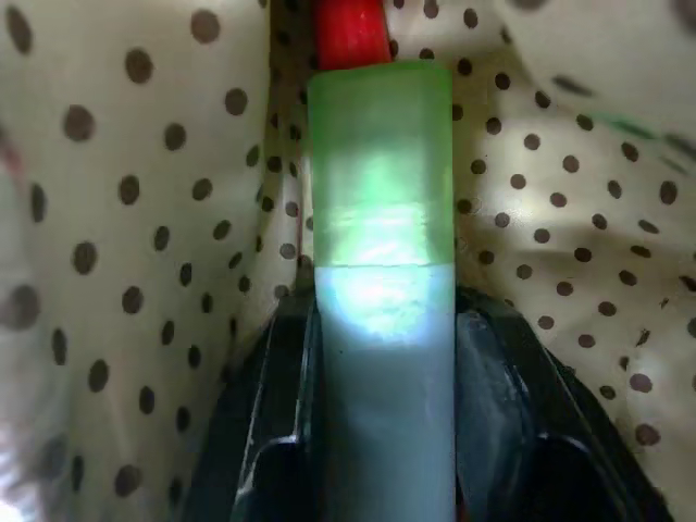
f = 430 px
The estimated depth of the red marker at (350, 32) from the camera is 8.3 cm.
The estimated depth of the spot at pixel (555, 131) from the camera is 9.5 cm.
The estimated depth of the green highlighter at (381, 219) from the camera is 8.0 cm.
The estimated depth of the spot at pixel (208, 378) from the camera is 7.8 cm.
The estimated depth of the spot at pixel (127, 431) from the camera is 6.3 cm.
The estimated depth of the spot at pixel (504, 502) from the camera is 6.4 cm.
